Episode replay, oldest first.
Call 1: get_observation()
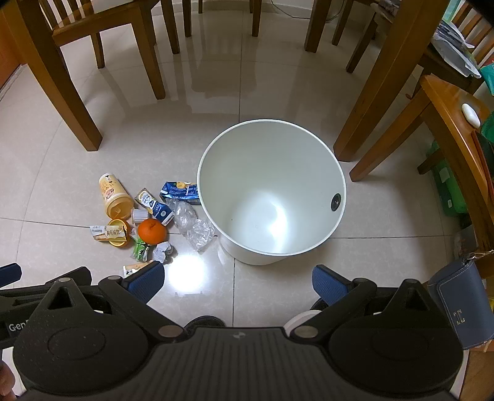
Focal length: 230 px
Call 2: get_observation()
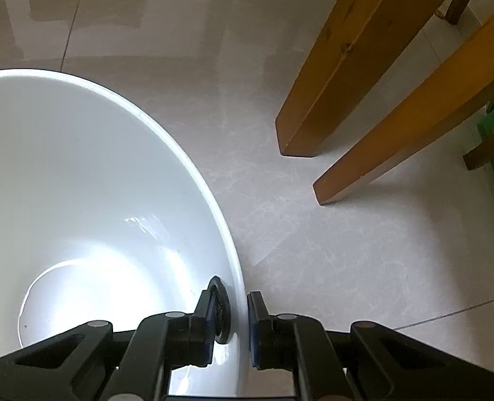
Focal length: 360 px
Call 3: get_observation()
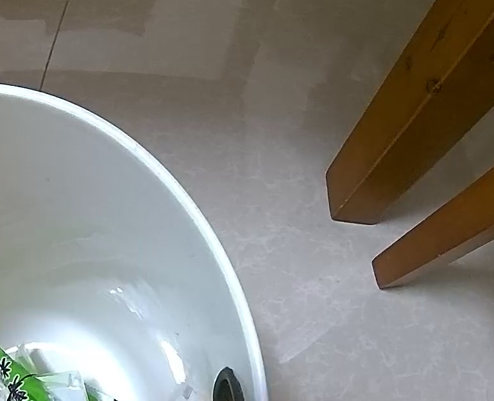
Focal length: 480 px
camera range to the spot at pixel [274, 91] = 528 millimetres
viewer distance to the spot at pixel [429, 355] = 420 millimetres
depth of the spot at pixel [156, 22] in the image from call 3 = 544 millimetres
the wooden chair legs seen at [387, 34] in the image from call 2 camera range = 279 millimetres
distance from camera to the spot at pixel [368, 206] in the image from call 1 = 620 millimetres
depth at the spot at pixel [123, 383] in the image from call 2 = 56 millimetres
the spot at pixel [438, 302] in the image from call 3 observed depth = 450 millimetres
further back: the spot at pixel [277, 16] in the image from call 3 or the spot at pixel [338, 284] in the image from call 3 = the spot at pixel [277, 16] in the image from call 3
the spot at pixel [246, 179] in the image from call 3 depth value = 463 millimetres
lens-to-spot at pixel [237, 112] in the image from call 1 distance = 704 millimetres
